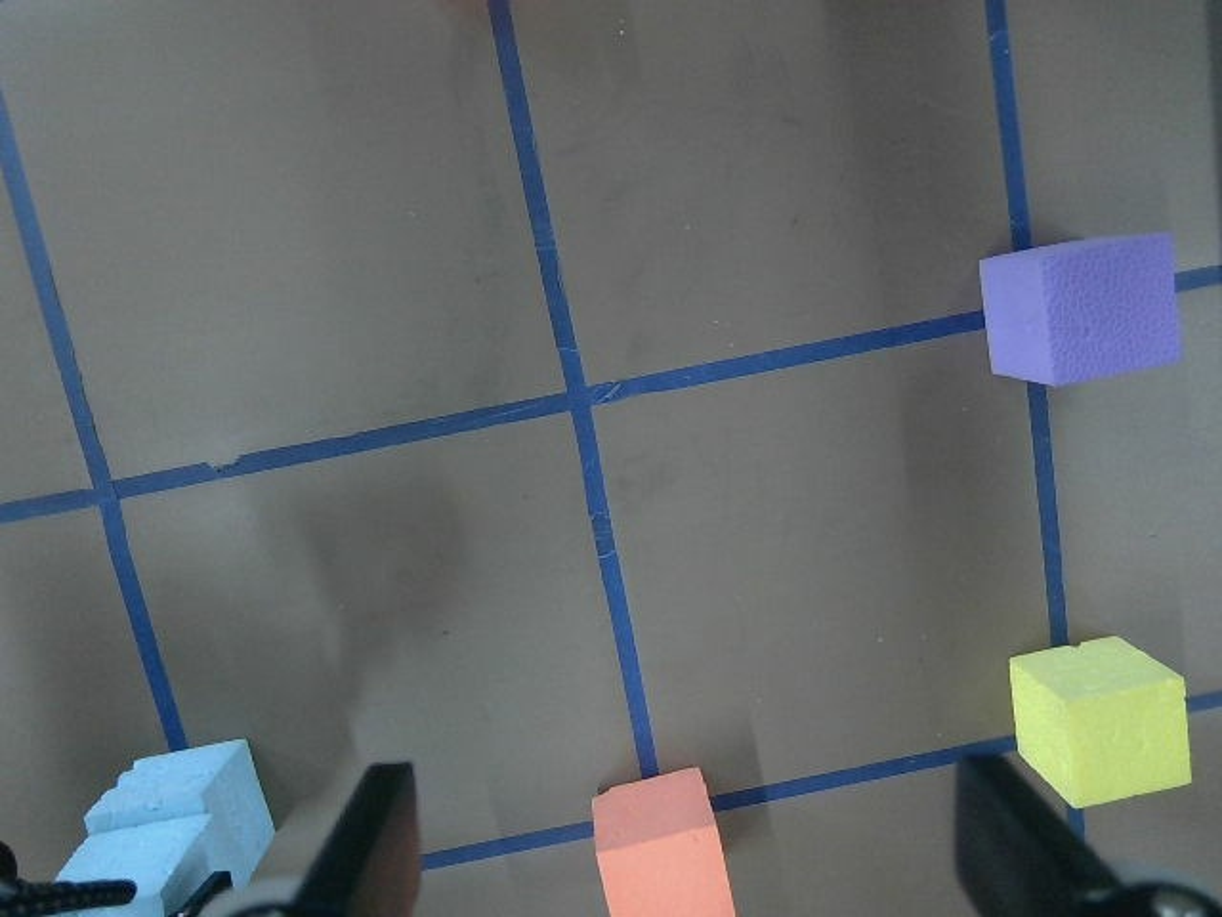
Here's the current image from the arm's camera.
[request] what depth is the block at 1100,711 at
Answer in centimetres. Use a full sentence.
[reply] The z-distance from the camera to the block at 1100,711 is 43.4 cm.
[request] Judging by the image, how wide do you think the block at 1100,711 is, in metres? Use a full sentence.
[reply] The width of the block at 1100,711 is 0.085 m.
